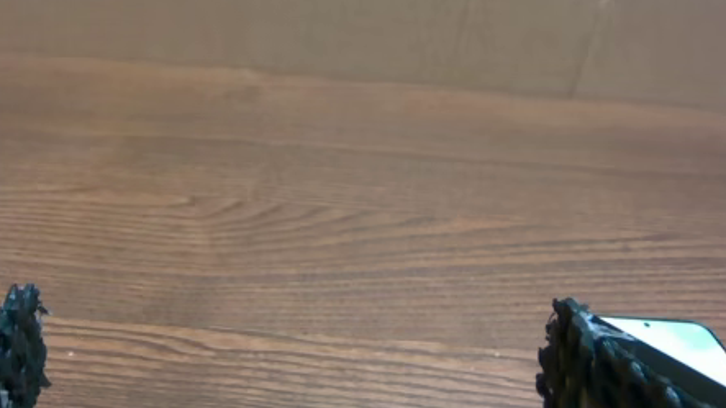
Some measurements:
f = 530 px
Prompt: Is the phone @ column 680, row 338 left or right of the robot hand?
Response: Right

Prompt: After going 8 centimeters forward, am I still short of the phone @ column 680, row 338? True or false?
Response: True

